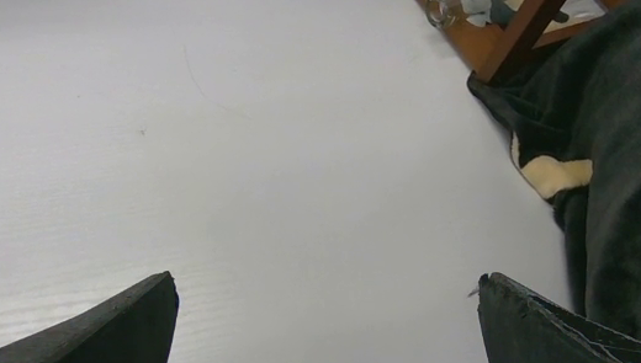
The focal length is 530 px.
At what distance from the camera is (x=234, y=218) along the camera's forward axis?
14.40 inches

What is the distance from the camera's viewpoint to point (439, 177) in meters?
0.418

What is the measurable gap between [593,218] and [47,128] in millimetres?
381

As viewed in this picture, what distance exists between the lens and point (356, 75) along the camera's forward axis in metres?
0.458

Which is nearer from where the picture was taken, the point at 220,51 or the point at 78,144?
the point at 78,144

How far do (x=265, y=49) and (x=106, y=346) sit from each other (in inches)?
14.93

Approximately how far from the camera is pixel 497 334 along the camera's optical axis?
129 millimetres

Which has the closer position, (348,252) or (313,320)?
(313,320)

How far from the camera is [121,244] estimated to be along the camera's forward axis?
1.120 ft

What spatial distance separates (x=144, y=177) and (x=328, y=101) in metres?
0.156

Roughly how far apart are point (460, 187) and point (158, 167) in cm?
22.7

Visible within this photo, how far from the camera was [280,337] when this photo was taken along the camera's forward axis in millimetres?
328

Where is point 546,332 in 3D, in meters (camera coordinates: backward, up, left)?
(-0.100, -0.029, -0.044)

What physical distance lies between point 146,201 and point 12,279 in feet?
0.301

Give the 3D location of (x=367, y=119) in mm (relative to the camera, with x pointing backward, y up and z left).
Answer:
(-434, 49, -38)

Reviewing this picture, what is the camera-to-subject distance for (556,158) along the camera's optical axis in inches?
16.86

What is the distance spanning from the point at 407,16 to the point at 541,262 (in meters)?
0.259

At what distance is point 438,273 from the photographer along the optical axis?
373 mm

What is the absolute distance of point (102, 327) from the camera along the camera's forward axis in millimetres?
100

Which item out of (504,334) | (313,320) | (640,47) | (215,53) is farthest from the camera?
(215,53)

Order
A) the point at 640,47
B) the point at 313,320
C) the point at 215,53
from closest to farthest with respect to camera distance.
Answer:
the point at 313,320
the point at 640,47
the point at 215,53

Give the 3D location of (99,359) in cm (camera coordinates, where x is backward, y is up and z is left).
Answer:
(-9.8, -3.3, 4.1)

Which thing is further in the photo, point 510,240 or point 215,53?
point 215,53
